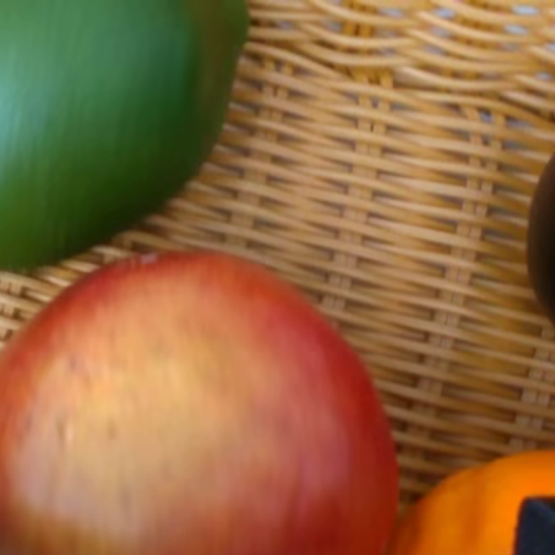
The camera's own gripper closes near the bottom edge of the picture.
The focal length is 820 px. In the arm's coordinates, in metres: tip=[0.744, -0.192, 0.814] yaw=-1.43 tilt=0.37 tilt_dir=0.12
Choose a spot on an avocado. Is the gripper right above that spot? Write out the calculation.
Avocado: at (25, 117)
Going straight down, the gripper lands at: (205, 539)
Offset right in the picture ≈ -0.031 m
Offset up in the picture ≈ 0.069 m
Picture right, in the arm's axes = (cos(yaw), sin(yaw)) = (cos(-1.43), sin(-1.43)) = (0.140, -0.990)
Picture up, in the arm's axes = (-sin(yaw), cos(yaw)) = (0.990, 0.140)
Move = offset right × picture right + offset up × picture up = -0.031 × (0.140, -0.990) + 0.069 × (0.990, 0.140) = (0.064, 0.040) m
New position = tip + move = (0.744, -0.192) + (0.064, 0.040) = (0.808, -0.152) m
Length of the move = √(0.064² + 0.040²) = 0.075 m
Lined up (within 0.02 m)? 0.075 ≥ 0.02, so no
